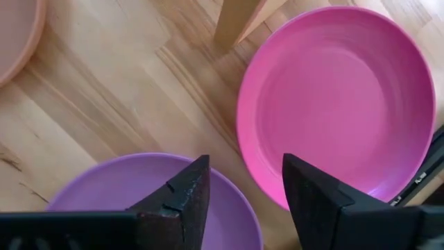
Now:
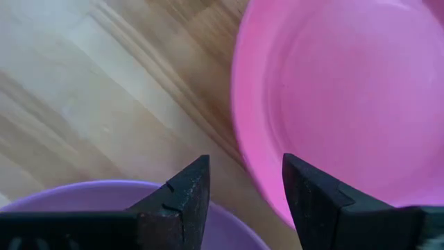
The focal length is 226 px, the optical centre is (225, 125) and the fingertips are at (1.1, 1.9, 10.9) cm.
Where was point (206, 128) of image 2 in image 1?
[218, 128]
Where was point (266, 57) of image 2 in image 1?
[260, 88]
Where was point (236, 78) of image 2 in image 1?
[240, 101]
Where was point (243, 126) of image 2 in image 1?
[242, 132]
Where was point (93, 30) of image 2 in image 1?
[156, 62]
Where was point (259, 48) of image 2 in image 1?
[256, 83]
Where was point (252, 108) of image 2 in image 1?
[248, 119]
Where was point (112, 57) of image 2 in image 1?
[165, 79]
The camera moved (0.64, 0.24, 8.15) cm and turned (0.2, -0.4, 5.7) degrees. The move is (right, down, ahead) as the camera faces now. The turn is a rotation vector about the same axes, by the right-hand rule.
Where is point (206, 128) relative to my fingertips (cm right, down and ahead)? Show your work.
Same point in image 1: (218, 128)
Lens distortion: small
With the camera's turn undone = (218, 128) rotated by (-0.2, 0.4, -5.7) degrees = (220, 129)
Shift in x = 220 - 206 = 14 px
Pixels from centre = 220 - 225 = -5 px
Depth = (focal length × move right - pixels from centre × move ahead) / shift = (226 × 0.64 - (-5) × 8.15) / 14 = (144.64 - (-40.75)) / 14 = 185.39 / 14 = 13.2 cm
Right of the camera = (x - centre x) × depth / focal length = (206 - 225) × 13.2 / 226 = -1.1 cm
Down from the camera = (y - centre y) × depth / focal length = (128 - 125) × 13.2 / 226 = 0.2 cm
From the fingertips = (right, down, depth) - fingertips = (-1.1, 0.2, 13.2) - (1.1, 1.9, 10.9) = (-2.2, -1.7, 2.3) cm
Between the fingers? no
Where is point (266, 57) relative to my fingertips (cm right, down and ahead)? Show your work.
Same point in image 1: (260, 88)
Lens distortion: small
With the camera's turn undone = (260, 88) rotated by (-0.2, 0.4, -5.7) degrees = (258, 85)
Shift in y = 85 - 57 = 28 px
Pixels from centre = 85 - 125 = -40 px
Depth = (focal length × move down - pixels from centre × move ahead) / shift = (226 × 0.24 - (-40) × 8.15) / 28 = (54.24 - (-326)) / 28 = 380.24 / 28 = 13.6 cm
Right of the camera = (x - centre x) × depth / focal length = (266 - 225) × 13.6 / 226 = 2.5 cm
Down from the camera = (y - centre y) × depth / focal length = (57 - 125) × 13.6 / 226 = -4.1 cm
From the fingertips = (right, down, depth) - fingertips = (2.5, -4.1, 13.6) - (1.1, 1.9, 10.9) = (1.4, -6.0, 2.7) cm
Between the fingers? no
